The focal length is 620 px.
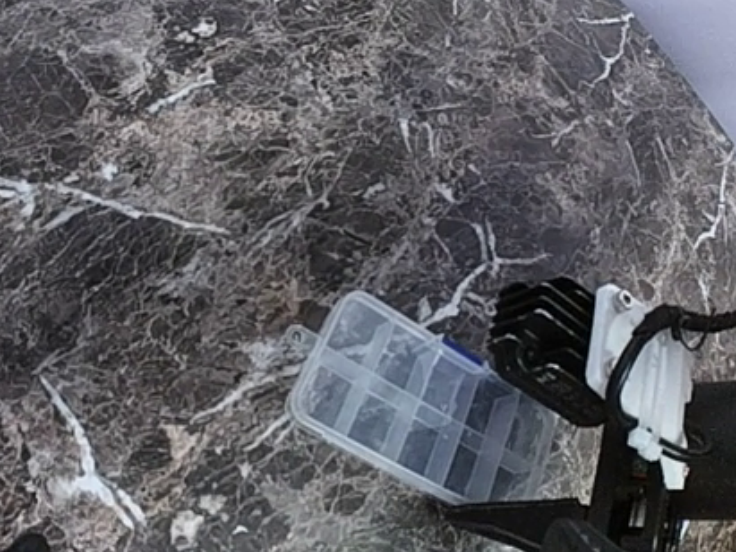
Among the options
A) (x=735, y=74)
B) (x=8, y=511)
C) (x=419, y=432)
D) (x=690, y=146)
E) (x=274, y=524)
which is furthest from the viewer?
(x=735, y=74)

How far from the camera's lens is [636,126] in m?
0.47

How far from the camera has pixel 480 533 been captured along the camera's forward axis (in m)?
0.25

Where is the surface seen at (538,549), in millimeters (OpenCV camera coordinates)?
(71, 111, 229)

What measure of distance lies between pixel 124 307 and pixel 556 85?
0.35m

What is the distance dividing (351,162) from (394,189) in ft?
0.09

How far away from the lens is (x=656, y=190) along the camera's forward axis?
1.480 ft

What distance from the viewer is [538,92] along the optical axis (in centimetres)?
42.6

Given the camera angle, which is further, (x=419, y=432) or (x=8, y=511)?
(x=419, y=432)

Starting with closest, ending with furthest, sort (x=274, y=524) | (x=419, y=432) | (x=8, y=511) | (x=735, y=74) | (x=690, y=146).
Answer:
(x=8, y=511) < (x=274, y=524) < (x=419, y=432) < (x=690, y=146) < (x=735, y=74)

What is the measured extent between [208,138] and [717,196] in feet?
1.48

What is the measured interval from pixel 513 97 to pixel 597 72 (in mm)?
125

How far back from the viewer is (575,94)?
449mm

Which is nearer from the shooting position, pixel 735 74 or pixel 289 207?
pixel 289 207

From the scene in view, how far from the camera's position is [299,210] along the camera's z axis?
0.985ft

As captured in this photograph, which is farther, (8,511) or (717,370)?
(717,370)

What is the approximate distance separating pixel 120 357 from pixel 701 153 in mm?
522

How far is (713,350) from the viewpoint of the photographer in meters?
0.42

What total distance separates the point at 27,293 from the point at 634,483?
252mm

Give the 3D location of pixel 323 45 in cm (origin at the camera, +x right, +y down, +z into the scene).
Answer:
(-2.5, -13.7, 34.9)

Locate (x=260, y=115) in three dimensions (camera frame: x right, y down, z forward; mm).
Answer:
(-55, -84, 311)

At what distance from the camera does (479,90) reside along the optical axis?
39.5cm

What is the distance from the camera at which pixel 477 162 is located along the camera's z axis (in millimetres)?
368
